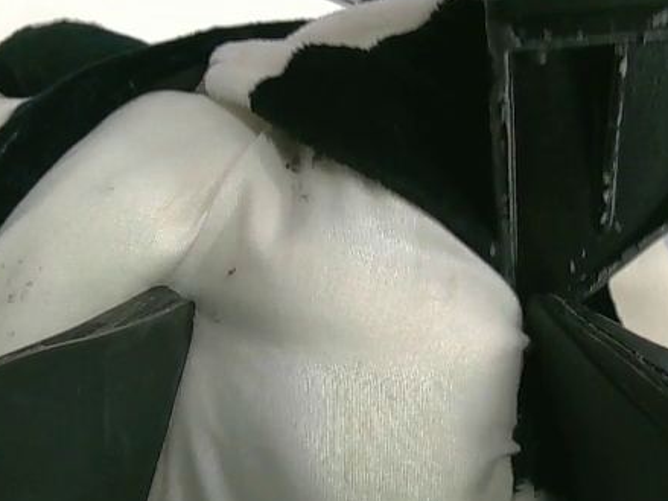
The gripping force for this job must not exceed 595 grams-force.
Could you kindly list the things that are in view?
In view are a soft white and black fabric item that looks plush, dark gripper parts, and a pale background.
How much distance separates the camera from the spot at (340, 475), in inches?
4.4
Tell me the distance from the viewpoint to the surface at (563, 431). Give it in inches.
4.6
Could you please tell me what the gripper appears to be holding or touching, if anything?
The gripper's dark jaws appear to be up against a soft, light-coloured fabric item.
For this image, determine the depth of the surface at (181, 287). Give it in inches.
5.3
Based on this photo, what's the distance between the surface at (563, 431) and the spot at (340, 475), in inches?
1.8
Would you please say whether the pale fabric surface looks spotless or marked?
It is marked with a few small dark specks.
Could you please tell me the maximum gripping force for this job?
The maximum gripping force is 595 grams-force.
